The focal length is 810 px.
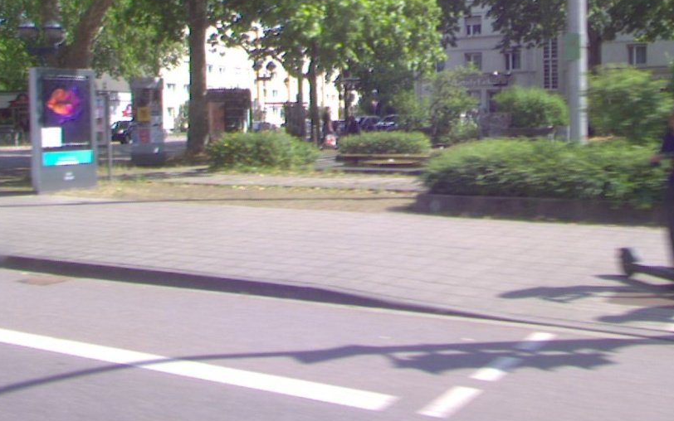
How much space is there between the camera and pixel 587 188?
35.6 ft

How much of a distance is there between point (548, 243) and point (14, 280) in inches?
231

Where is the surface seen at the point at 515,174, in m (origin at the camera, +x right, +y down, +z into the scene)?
(2.54, -0.49, 11.41)

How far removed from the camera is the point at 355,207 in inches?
518

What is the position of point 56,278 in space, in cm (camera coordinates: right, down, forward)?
(-303, 69, 932)

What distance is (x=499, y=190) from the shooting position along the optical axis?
457 inches

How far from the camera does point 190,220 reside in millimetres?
12376

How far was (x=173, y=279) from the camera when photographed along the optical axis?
27.7ft

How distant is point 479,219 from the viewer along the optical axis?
1164cm

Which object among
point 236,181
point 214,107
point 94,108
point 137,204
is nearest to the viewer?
point 137,204

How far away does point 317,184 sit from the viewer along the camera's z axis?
1719 centimetres

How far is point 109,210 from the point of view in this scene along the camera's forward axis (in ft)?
45.2

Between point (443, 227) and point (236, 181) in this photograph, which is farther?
point (236, 181)

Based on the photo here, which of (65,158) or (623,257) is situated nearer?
(623,257)

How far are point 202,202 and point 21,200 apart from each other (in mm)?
3627

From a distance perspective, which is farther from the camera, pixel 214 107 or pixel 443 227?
pixel 214 107

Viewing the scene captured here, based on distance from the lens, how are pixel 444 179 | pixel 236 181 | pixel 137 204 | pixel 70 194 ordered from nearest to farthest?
pixel 444 179, pixel 137 204, pixel 70 194, pixel 236 181

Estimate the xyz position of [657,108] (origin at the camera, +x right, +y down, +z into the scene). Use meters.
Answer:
(4.67, -1.40, 11.42)

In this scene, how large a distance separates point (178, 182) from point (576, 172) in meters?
10.4

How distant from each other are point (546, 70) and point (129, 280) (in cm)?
6100

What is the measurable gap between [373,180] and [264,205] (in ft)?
15.9

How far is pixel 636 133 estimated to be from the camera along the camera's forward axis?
11.4 metres

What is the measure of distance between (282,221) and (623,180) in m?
4.74
